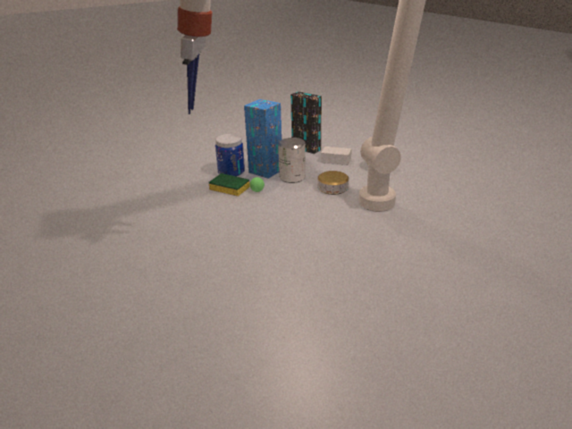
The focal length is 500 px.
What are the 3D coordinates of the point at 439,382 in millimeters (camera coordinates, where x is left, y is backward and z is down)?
(-238, -772, 260)

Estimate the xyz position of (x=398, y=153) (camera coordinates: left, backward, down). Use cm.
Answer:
(-26.6, -117.8, -14.5)

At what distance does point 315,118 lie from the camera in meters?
1.517

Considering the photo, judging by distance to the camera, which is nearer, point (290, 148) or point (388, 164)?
point (388, 164)

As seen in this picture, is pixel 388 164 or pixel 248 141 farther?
pixel 248 141

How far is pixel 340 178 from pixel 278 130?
0.226 m

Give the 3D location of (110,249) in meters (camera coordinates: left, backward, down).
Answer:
(0.396, -1.122, 0.080)

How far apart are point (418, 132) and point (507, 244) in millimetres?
702

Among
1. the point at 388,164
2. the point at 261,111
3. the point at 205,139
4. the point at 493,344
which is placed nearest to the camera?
the point at 493,344

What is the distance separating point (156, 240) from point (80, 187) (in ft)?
1.328

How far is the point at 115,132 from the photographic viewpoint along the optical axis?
1787 mm

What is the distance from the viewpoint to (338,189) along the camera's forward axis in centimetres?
131.6

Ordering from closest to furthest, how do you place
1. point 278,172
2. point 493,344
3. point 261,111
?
point 493,344
point 261,111
point 278,172

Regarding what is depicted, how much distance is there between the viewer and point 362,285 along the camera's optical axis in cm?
98.6

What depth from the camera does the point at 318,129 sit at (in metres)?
1.546

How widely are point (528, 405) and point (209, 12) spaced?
831mm

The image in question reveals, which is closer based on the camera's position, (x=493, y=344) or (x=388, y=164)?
(x=493, y=344)

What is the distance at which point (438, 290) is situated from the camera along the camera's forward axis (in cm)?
96.8

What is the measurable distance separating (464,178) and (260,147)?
1.890 ft

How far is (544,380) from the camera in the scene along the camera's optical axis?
77.0 cm

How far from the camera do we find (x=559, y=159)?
1.485 metres

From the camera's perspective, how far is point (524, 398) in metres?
0.742

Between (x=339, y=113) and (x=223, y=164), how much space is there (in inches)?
26.21
